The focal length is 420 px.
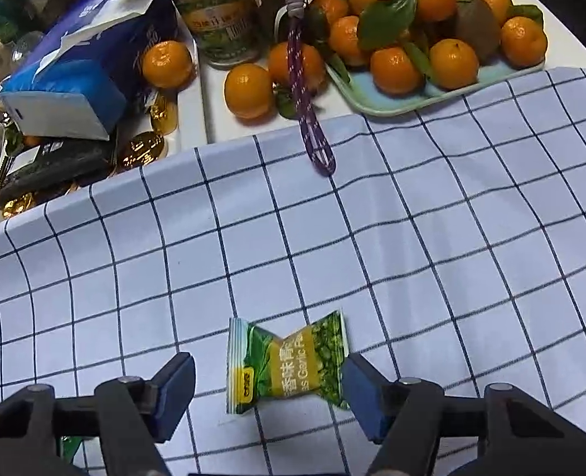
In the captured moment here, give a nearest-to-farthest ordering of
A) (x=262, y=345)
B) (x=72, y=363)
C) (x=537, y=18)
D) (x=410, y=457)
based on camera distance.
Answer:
1. (x=410, y=457)
2. (x=262, y=345)
3. (x=72, y=363)
4. (x=537, y=18)

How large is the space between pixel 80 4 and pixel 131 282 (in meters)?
0.285

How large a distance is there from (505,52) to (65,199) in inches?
14.44

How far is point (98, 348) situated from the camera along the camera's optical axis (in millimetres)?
255

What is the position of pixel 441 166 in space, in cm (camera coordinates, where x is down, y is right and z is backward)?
(-4.9, 10.1, -26.8)

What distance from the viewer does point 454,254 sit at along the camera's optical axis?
24.1cm

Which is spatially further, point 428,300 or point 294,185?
point 294,185

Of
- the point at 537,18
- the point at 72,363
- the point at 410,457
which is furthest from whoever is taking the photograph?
the point at 537,18

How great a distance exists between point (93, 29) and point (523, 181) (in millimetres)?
328

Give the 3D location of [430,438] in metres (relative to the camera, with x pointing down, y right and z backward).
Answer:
(0.036, 0.026, -0.067)

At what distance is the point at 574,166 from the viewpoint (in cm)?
25.2

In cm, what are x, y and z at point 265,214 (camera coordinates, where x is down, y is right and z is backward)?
(-1.6, -1.9, -27.8)

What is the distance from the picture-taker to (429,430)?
0.230 ft

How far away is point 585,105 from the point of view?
26.6 centimetres

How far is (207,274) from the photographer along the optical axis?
0.872 ft

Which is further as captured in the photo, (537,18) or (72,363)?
(537,18)

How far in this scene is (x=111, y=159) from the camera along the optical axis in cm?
30.2

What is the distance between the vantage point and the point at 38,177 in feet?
1.003

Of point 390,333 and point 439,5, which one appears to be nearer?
point 390,333

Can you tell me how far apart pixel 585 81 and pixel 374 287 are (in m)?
0.260

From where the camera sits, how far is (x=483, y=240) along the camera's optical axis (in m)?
0.241

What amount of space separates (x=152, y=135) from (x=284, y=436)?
24.9 centimetres

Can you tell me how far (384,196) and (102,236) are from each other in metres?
0.201
